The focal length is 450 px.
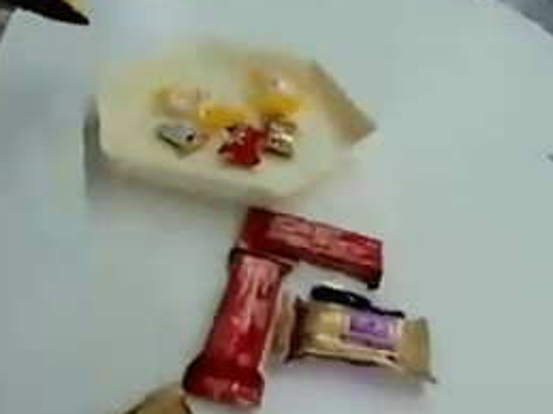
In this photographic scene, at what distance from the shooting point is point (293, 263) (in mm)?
262

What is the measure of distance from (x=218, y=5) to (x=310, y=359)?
1.782ft

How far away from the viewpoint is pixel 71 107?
0.36 m

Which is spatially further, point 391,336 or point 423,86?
point 423,86

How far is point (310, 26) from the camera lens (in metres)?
0.58

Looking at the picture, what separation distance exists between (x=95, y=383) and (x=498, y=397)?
218 mm

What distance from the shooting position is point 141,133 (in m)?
0.33

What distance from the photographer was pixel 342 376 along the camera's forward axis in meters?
0.21

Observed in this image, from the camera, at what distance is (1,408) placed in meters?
0.17

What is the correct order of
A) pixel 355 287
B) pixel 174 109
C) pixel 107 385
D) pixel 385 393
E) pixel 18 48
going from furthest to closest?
1. pixel 18 48
2. pixel 174 109
3. pixel 355 287
4. pixel 385 393
5. pixel 107 385

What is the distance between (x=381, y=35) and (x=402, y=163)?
12.78 inches

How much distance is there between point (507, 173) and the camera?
386 mm

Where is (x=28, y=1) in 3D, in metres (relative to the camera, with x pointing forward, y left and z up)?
(0.332, 0.214, 0.196)

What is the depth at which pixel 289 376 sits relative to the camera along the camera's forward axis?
0.21 m

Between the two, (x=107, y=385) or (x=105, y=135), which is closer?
(x=107, y=385)

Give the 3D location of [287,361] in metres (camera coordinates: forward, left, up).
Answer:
(0.208, -0.006, -0.075)

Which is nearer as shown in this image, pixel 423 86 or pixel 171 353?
pixel 171 353

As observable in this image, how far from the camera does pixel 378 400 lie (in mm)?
207

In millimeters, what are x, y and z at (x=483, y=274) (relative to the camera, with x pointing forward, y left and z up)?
(284, -144, -42)

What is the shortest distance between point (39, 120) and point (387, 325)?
319 millimetres

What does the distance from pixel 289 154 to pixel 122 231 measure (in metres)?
0.13

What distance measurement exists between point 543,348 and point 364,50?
416mm

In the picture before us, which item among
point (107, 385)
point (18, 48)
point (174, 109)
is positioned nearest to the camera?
point (107, 385)
